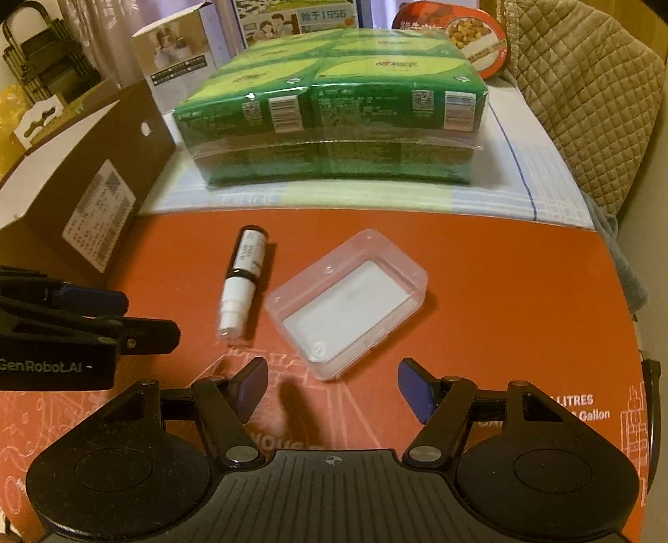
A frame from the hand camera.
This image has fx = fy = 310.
Ranking the spot at pixel (x=492, y=409) and the small black-and-white spray bottle located at (x=243, y=278) by distance from the camera, which comes out farther? Answer in JSON.
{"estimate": "small black-and-white spray bottle located at (x=243, y=278)"}
Between the brown cardboard box located at (x=84, y=196) and the food tub located at (x=471, y=37), how much farther out is the latter? In cm, please. Answer in JSON.
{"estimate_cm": 11.5}
what depth is the spot at pixel (x=266, y=113) at
In cm, please. Answer in JSON.
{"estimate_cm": 21.9}
nearer the camera? the spot at pixel (x=539, y=126) or the spot at pixel (x=352, y=332)
Answer in JSON.
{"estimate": "spot at pixel (x=352, y=332)"}
Estimate the camera's range to the spot at pixel (x=297, y=295). In cm, please. Answer in JSON.
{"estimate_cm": 20.2}
Give me the depth of the spot at pixel (x=317, y=320). In cm, please. Answer in JSON.
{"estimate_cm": 20.2}
